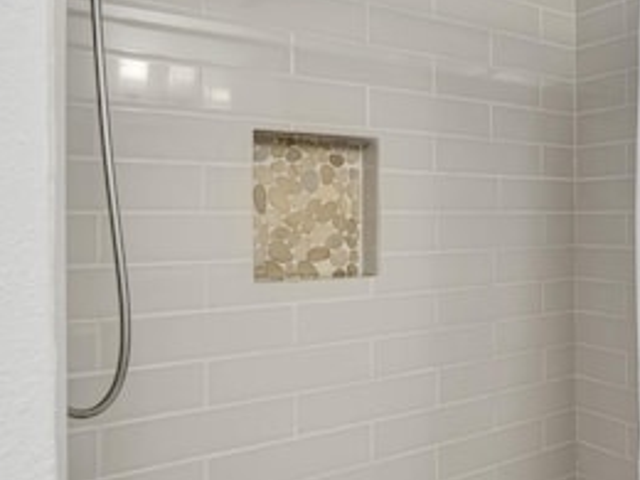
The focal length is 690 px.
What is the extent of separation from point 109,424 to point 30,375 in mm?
995

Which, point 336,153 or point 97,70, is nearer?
point 97,70

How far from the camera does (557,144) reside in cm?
207

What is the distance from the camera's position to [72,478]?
1.48 m

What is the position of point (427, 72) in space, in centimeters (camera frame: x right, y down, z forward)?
(30, -46, 183)

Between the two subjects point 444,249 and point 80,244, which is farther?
point 444,249

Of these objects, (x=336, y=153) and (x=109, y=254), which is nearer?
(x=109, y=254)

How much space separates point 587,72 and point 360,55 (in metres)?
0.81

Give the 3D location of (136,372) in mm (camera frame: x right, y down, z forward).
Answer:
(-360, 273, 1535)

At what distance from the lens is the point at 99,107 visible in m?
1.36

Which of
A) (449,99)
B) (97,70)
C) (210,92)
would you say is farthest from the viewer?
(449,99)

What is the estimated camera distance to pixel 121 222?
1.49m

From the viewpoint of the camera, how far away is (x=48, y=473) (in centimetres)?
58

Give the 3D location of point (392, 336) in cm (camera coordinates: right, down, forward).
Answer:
(21, 25, 181)

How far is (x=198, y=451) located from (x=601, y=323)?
121 cm

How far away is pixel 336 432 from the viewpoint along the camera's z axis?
1.74 metres

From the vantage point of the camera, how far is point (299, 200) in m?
1.73

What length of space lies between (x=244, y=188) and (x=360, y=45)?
0.48m

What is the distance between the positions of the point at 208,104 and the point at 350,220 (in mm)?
469

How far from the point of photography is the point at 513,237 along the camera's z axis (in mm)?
1995

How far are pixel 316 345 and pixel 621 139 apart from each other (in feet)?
3.57

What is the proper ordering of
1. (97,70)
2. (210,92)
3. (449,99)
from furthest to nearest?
(449,99) → (210,92) → (97,70)
